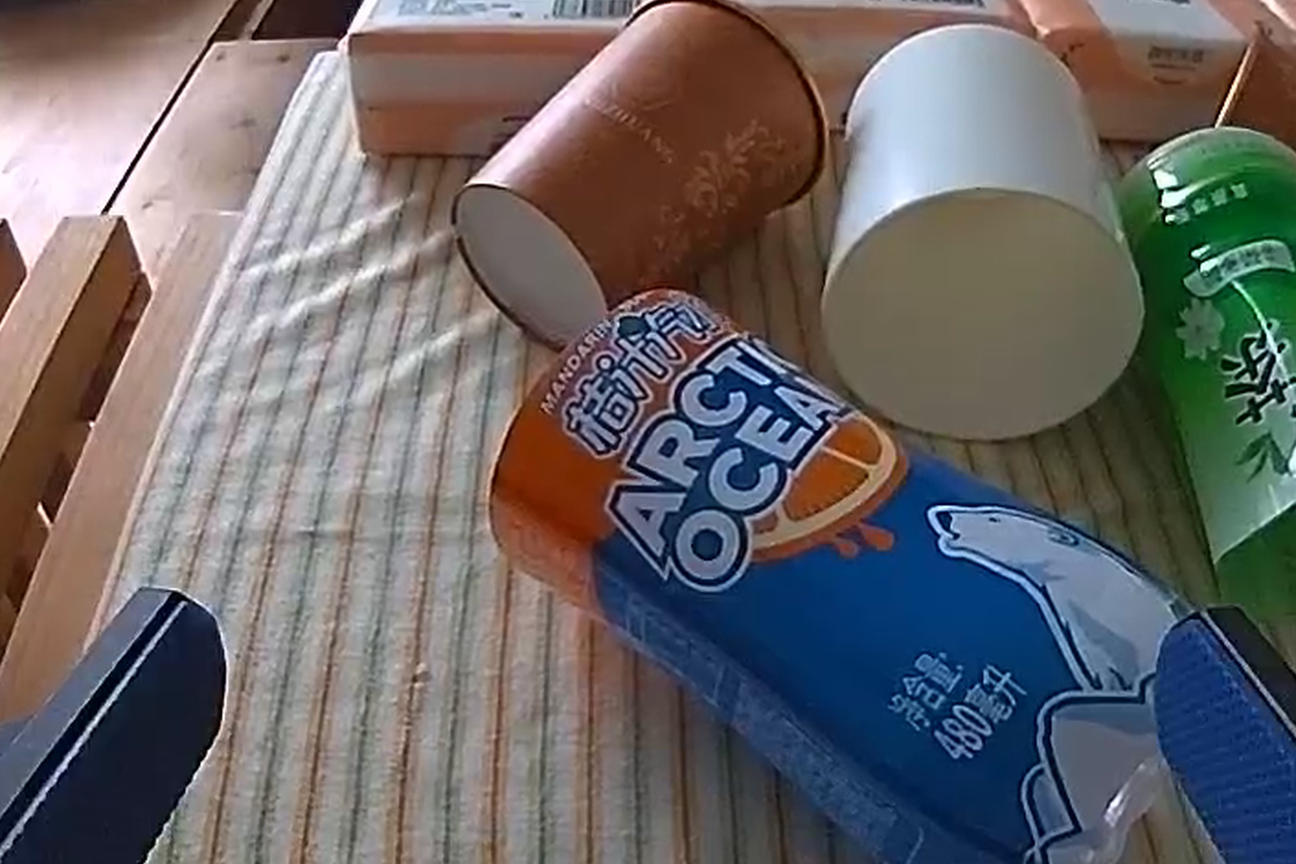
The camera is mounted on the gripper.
To help a person at the camera spot the white paper cup located at [977, 304], should I tell them it's left or right of the brown paper cup located at [690, 131]?
A. right B. left
Answer: A.
Suppose the picture is shown in a mirror. Does the white paper cup located at [977, 304] then appear on the right?
A. yes B. no
Answer: B.
If the items were listed from top to bottom as they appear in the image, would the white paper cup located at [977, 304] come before the brown paper cup located at [690, 131]?
A. no B. yes
Answer: A.
